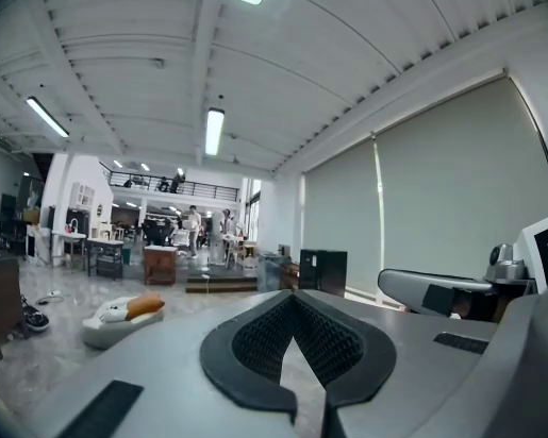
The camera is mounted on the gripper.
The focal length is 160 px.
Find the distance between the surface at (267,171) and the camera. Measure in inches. 161.2 inches from the camera.
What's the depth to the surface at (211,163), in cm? Around 352.4 centimeters.
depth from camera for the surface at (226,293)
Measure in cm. About 292.6 centimeters.
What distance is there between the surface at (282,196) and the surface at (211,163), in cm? roughly 184.8 centimeters
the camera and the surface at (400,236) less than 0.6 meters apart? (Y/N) N.
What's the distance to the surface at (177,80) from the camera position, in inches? It's roughly 54.2 inches from the lens.
